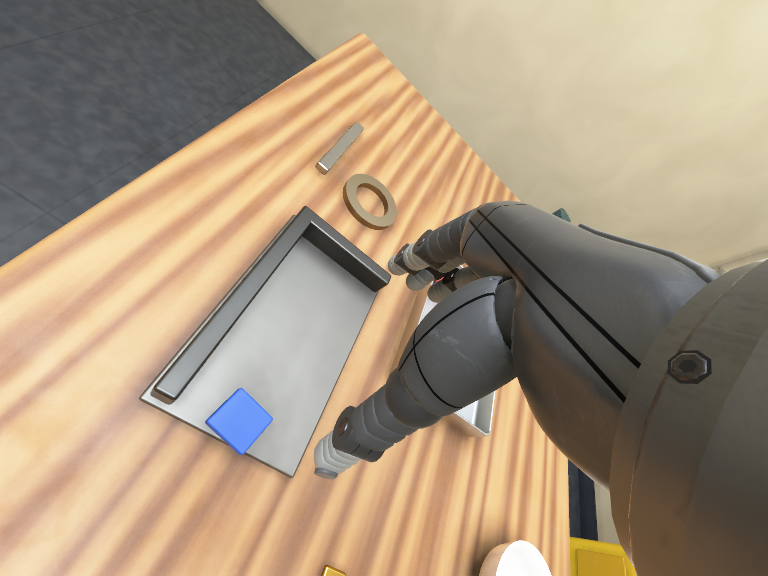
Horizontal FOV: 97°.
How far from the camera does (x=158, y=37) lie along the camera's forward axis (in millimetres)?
1372

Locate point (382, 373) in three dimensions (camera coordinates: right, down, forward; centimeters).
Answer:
(-0.2, 10.0, 39.5)

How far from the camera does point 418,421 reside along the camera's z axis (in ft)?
0.301

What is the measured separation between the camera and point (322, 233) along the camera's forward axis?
37.9 cm

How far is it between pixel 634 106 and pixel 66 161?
7.580 ft

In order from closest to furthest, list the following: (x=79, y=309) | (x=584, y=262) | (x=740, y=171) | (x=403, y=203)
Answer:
(x=584, y=262) → (x=79, y=309) → (x=403, y=203) → (x=740, y=171)

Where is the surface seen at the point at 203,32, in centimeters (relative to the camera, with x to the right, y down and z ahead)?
(-81.4, -115.3, 152.5)

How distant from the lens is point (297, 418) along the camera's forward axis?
0.313 m

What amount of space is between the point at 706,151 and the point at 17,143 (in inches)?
108.13

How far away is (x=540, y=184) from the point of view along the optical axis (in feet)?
6.748

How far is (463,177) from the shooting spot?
2.302 ft

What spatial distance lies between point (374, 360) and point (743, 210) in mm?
2449

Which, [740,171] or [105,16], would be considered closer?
[105,16]

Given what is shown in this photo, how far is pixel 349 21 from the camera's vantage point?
5.793 ft

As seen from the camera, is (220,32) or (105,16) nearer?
(105,16)

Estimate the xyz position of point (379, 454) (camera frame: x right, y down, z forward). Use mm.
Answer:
(-1, 54, 110)

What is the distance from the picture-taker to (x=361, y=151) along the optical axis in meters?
0.531

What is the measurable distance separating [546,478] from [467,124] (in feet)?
6.261

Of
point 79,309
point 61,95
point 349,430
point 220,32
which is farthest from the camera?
point 220,32

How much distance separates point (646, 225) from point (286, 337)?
241.8 cm

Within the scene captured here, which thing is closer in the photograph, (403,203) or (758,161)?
(403,203)

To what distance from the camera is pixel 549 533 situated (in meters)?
0.457

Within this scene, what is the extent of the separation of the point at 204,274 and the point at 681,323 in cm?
34.4
